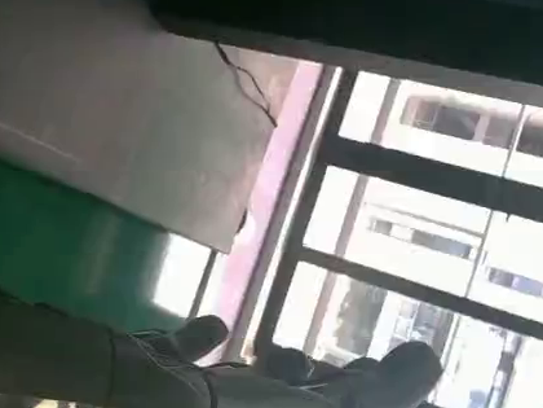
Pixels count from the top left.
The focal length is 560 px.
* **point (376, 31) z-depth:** 0.37 metres.
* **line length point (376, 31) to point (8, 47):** 0.22 metres.
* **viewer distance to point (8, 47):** 0.32 metres.
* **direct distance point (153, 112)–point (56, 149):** 0.12 metres.
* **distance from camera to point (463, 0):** 0.35 metres.
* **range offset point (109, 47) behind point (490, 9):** 0.06 metres.
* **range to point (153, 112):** 0.48 metres.
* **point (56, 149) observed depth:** 0.38 metres.
